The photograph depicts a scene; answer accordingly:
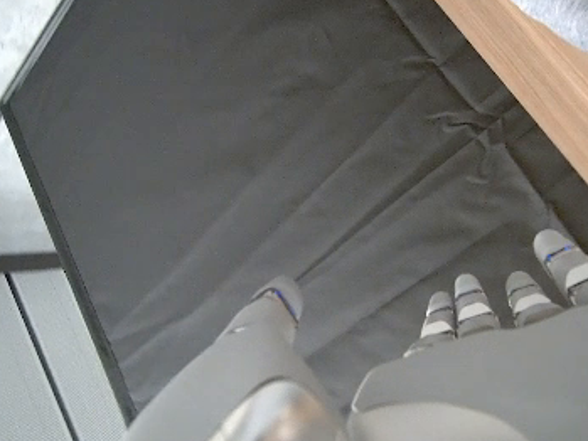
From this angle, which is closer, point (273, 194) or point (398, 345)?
point (398, 345)

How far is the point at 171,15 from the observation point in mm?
746

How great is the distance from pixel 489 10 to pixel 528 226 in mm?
230

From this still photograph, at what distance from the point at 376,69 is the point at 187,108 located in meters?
0.346

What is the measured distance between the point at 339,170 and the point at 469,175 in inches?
7.31

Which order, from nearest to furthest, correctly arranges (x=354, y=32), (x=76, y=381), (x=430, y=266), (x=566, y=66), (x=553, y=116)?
1. (x=566, y=66)
2. (x=553, y=116)
3. (x=430, y=266)
4. (x=354, y=32)
5. (x=76, y=381)

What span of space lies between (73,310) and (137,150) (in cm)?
111.8

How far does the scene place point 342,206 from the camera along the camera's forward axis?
21.51 inches

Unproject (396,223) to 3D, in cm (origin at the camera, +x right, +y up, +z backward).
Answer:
(14.4, -0.3, -50.3)

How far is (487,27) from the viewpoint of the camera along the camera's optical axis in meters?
0.378

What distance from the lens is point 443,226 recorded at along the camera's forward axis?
0.470m

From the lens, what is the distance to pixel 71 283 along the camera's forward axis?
841 mm

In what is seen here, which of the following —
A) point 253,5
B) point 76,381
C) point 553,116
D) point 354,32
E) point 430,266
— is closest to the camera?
point 553,116

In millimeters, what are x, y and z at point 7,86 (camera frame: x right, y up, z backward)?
(-616, 267, -991)

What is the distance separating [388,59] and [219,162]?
1.029 feet

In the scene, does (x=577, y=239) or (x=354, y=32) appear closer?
(x=577, y=239)

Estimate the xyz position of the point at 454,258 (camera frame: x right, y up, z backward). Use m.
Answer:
(0.211, -0.046, -0.461)

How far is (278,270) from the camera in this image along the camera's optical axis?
1.951 ft

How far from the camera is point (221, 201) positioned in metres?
0.660

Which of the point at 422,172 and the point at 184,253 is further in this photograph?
the point at 184,253

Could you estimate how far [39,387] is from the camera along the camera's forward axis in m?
1.434

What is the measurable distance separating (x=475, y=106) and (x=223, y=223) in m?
0.424

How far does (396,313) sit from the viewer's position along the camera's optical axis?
0.495 m
